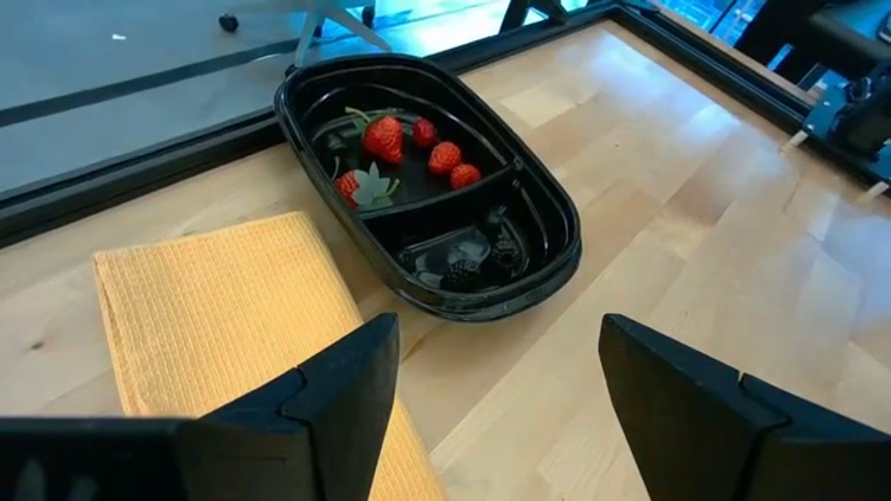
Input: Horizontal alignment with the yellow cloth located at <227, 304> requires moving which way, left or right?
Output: left
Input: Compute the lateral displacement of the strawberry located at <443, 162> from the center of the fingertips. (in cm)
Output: 1.6cm left
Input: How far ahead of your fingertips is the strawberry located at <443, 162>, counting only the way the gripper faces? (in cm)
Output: 26.4cm
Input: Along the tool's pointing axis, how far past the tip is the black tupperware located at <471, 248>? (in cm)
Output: 20.3cm
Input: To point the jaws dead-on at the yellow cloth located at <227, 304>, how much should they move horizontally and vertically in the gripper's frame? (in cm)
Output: 12.4cm left; 4.6cm down
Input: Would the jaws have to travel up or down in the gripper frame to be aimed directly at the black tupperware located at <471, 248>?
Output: down
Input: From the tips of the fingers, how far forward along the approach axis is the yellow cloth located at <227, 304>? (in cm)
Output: 11.0cm
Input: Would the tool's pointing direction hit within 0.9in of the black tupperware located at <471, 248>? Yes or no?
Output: no
